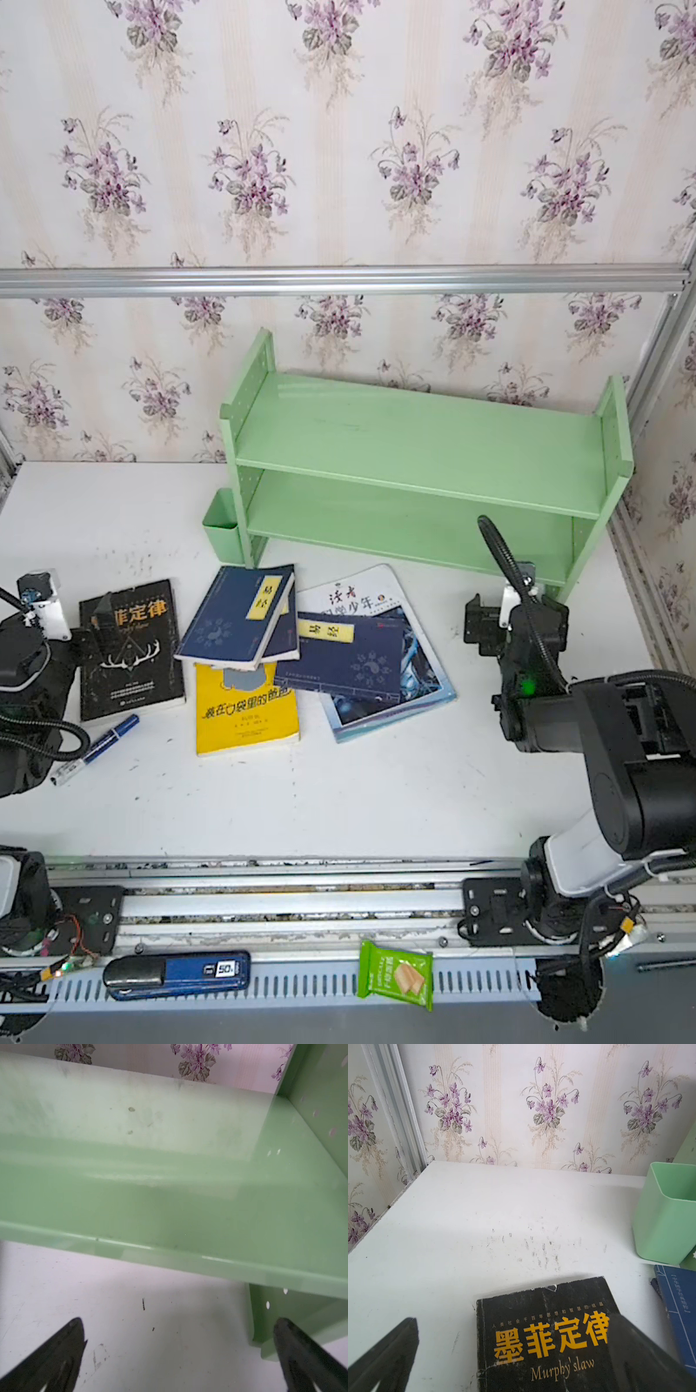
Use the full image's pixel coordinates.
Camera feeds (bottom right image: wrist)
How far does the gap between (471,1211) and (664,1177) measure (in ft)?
1.006

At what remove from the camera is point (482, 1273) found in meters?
0.259

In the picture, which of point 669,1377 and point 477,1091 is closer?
point 669,1377

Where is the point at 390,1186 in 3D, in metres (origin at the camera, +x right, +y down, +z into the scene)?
(-0.299, -0.069, 0.434)

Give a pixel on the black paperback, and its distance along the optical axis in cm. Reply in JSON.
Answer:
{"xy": [543, 1344], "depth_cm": 18.8}

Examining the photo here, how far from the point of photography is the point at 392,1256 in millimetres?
273

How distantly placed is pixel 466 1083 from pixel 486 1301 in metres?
0.432

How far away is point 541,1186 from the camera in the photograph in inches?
16.56

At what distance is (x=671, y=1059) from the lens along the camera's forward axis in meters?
0.389

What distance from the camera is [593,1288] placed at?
0.223m

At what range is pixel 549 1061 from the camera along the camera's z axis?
0.395 m

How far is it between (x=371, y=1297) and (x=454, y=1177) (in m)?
0.270

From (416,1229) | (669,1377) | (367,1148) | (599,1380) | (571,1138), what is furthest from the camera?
(571,1138)

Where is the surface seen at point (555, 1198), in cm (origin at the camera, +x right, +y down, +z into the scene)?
(6.5, -3.7, 39.0)

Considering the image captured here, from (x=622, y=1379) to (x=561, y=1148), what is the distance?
0.454 m

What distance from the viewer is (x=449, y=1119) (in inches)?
18.30

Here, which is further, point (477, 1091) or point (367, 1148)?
point (477, 1091)

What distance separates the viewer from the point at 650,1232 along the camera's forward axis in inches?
10.10
